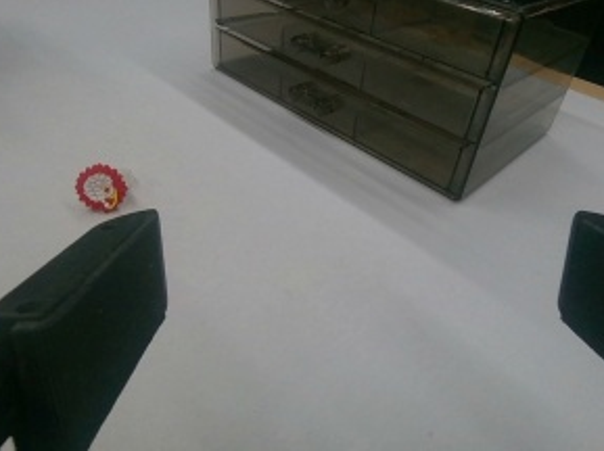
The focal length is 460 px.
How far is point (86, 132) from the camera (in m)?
0.282
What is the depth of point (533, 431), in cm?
15.4
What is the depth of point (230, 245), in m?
0.214
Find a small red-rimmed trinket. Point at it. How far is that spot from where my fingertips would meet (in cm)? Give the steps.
Where the fingertips would meet: at (346, 226), depth ≈ 11.2 cm
Small red-rimmed trinket: at (101, 184), depth ≈ 22.0 cm
Forward = object depth − fingertip depth = 22.0 − 11.2 = 10.8 cm
Right of the fingertips ≈ -11.1 cm
Down from the fingertips ≈ -1.4 cm
Total distance = √(forward² + right² + down²) = √(10.8² + (-11.1)² + (-1.4)²) = 15.6 cm
